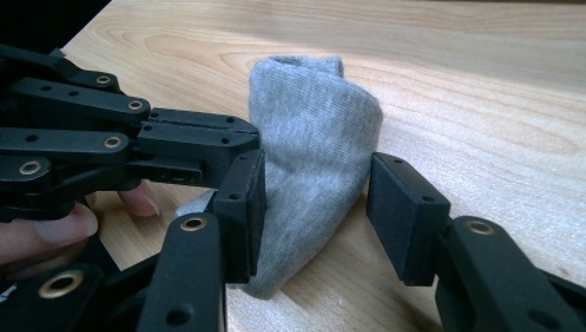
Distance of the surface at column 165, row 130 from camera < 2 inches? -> Nope
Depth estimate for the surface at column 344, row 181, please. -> 8.8 centimeters
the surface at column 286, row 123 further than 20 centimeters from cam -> Nope
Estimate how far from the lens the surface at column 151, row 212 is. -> 15.7 centimeters
